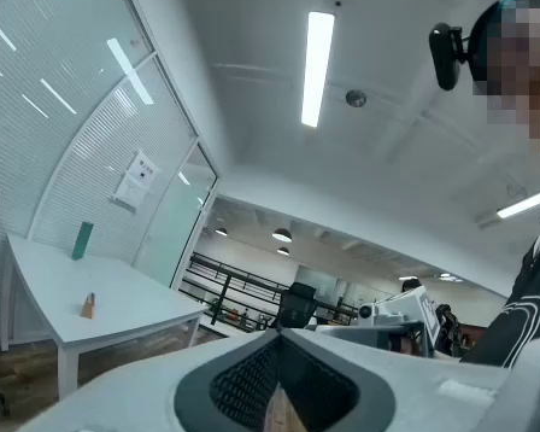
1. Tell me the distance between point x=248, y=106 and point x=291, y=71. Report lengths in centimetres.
106.4 centimetres
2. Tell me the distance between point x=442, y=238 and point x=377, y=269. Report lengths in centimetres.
213.3 centimetres
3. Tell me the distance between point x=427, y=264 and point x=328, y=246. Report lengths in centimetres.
254.5 centimetres
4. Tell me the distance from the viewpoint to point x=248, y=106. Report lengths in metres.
2.860 metres
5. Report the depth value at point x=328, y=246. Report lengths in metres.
4.742 metres
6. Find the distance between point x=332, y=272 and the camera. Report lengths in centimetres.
443.9 centimetres
